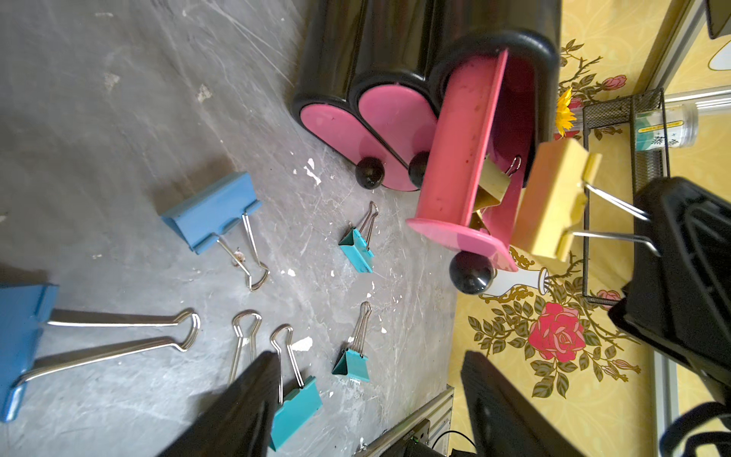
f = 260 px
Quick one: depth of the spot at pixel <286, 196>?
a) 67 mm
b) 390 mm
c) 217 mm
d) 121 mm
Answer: c
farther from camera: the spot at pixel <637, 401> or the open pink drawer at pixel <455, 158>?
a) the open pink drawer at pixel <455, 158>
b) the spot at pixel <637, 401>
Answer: b
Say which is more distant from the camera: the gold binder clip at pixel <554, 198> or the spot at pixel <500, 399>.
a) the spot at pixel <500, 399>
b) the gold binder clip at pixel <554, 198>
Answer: b
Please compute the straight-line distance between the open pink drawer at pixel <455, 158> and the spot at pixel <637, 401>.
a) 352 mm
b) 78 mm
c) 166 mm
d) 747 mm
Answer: d
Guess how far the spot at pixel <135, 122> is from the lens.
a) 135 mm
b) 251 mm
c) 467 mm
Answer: a
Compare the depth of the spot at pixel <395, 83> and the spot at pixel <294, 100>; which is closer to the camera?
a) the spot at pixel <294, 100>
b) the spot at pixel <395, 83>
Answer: b
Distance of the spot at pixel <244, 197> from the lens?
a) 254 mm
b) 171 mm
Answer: b
